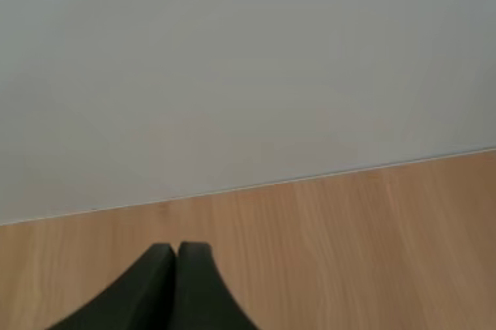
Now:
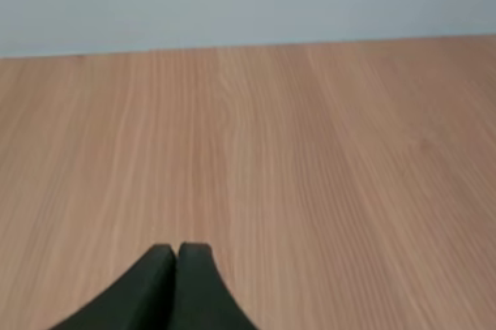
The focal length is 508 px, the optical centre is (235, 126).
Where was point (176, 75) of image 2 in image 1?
[260, 229]
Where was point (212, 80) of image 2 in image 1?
[295, 235]
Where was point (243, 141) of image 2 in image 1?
out of view
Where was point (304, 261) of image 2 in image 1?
out of view
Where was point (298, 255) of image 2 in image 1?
out of view
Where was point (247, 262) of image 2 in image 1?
out of view
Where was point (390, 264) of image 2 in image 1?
out of view
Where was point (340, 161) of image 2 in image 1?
out of view
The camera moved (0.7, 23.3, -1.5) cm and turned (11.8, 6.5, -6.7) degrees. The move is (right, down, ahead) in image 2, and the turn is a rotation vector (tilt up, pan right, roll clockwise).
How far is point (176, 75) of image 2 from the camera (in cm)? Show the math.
In image 1: (260, 229)
Lens distortion: small
Corrected for the turn = (260, 229) rotated by (-11.8, -6.5, 6.7) degrees = (182, 344)
Disparity in y = 344 - 75 = 269 px
Pixels from centre = 344 - 126 = 218 px
Depth = (focal length * move down - pixels from centre * move ahead) / disparity = (508 * 23.3 - 218 * (-1.5)) / 269 = (11836.4 - (-327)) / 269 = 12163.4 / 269 = 45.2 cm
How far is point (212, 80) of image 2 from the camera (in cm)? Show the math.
In image 1: (295, 235)
Lens distortion: small
Corrected for the turn = (295, 235) rotated by (-11.8, -6.5, 6.7) degrees = (219, 353)
Disparity in y = 353 - 80 = 273 px
Pixels from centre = 353 - 126 = 227 px
Depth = (focal length * move down - pixels from centre * move ahead) / disparity = (508 * 23.3 - 227 * (-1.5)) / 273 = (11836.4 - (-340.5)) / 273 = 12176.9 / 273 = 44.6 cm
